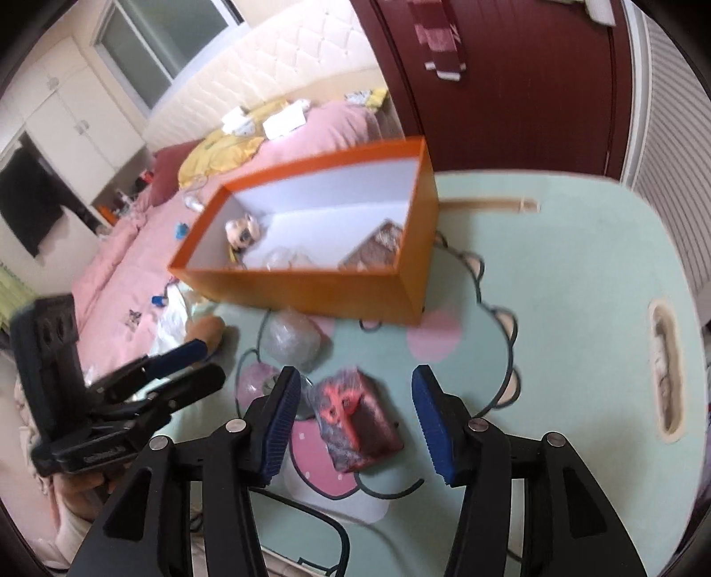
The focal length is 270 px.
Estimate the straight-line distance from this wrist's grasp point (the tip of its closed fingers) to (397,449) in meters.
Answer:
0.049

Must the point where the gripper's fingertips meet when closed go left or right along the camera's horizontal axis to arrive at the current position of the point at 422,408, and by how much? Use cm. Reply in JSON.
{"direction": "right", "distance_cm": 2.4}

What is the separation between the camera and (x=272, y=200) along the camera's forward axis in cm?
28.7

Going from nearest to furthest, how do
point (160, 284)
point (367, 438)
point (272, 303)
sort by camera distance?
1. point (367, 438)
2. point (272, 303)
3. point (160, 284)

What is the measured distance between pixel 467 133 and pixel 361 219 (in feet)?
2.514

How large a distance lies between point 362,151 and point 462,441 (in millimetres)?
218

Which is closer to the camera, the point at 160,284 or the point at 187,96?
the point at 160,284

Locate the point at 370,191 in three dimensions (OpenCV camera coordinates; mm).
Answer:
(14, -104, 244)

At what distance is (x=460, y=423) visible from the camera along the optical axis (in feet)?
0.252

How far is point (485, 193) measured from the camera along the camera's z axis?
221 millimetres

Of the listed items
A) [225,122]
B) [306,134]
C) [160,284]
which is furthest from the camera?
[225,122]

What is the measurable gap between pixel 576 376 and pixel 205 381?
0.229 meters

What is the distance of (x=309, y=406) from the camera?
180 millimetres

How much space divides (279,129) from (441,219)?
2.771 ft

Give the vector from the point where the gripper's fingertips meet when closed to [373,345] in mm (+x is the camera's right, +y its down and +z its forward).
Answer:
(12, -6, 60)

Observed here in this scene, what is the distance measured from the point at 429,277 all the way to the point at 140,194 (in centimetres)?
208.4

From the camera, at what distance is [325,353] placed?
20.0 cm

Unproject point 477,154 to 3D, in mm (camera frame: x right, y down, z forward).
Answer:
(421, -510, 777)

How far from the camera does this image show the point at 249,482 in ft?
0.203

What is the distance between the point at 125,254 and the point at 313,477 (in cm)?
145.2

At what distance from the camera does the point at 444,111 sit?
2.263 feet

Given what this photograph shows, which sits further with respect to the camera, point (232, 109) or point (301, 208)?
point (232, 109)

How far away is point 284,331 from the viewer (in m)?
0.181

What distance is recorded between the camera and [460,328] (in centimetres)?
17.3

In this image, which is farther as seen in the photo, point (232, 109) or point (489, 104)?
point (232, 109)

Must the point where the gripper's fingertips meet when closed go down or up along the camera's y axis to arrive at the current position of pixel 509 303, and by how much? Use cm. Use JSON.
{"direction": "up", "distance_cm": 3.5}

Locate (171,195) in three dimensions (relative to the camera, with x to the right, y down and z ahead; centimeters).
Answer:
(-94.6, -54.9, 109.8)
